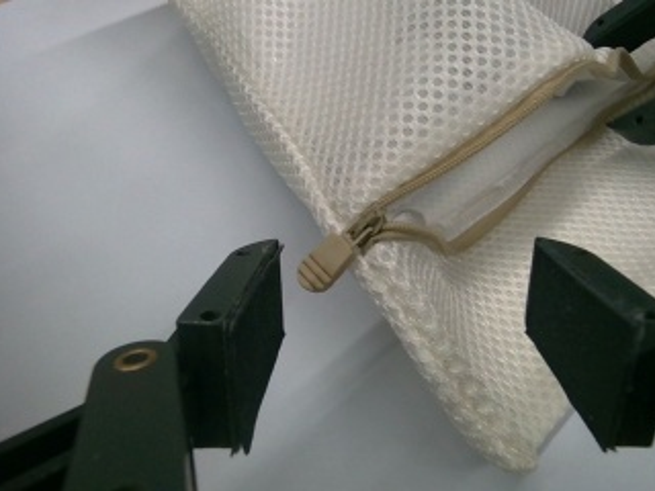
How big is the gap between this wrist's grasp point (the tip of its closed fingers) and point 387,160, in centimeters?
3.8

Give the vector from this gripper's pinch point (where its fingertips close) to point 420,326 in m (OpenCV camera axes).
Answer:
(0.006, 0.014, 0.003)

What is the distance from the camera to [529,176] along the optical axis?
0.551ft

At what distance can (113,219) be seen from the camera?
195 millimetres

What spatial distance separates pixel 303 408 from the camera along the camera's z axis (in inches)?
5.38

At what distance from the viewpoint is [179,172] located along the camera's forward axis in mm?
208

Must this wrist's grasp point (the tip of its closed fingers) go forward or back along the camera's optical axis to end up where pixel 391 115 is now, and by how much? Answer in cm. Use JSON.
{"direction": "forward", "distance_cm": 2.3}

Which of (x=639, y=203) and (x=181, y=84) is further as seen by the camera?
(x=181, y=84)

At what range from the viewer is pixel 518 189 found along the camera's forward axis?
0.167 meters

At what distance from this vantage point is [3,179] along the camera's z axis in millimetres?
220

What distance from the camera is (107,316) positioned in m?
0.166

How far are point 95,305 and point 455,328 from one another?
0.130 m

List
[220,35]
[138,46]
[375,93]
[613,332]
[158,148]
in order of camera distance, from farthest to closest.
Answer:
[138,46], [158,148], [220,35], [375,93], [613,332]

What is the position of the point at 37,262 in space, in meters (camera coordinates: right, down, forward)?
(-0.115, 0.007, 0.186)

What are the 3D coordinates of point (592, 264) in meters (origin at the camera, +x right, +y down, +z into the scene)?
(0.050, 0.004, 0.079)

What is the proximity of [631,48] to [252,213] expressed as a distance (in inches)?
6.68

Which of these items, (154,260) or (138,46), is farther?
(138,46)

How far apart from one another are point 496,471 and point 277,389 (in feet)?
0.225

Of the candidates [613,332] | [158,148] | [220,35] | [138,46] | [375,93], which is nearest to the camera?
[613,332]

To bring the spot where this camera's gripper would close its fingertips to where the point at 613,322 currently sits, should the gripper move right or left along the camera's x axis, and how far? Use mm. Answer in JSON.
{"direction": "right", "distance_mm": 27}

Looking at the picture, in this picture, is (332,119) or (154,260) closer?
(332,119)

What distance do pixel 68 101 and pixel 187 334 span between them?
0.238 meters

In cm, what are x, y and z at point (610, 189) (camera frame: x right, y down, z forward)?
(11.3, -2.2, 16.8)

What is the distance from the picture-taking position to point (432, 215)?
145 mm

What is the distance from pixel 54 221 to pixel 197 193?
2.44 inches

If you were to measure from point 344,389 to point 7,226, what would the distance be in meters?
0.165

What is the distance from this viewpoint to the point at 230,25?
0.170m
